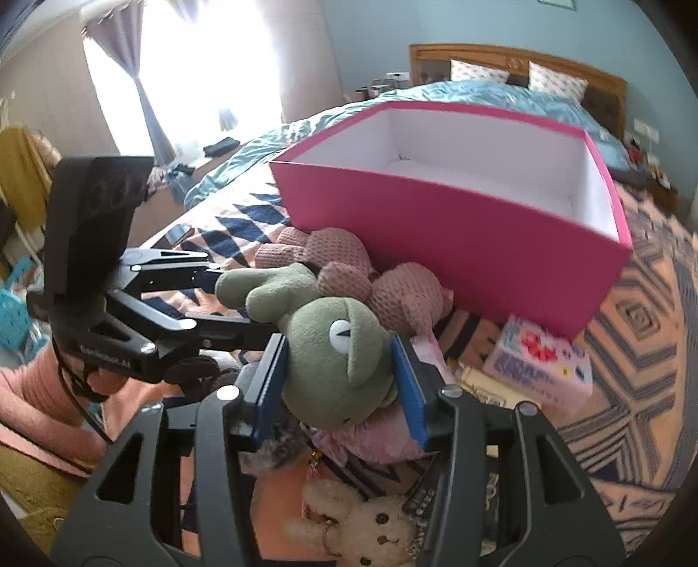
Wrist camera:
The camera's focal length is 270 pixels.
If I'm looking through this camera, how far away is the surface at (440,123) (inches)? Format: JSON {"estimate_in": 12}
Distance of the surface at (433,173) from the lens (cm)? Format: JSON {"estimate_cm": 35}
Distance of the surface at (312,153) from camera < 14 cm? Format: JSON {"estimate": false}
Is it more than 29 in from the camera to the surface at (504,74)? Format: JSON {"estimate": true}
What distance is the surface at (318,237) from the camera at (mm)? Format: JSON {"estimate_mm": 204}
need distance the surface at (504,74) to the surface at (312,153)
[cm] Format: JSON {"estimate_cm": 186}
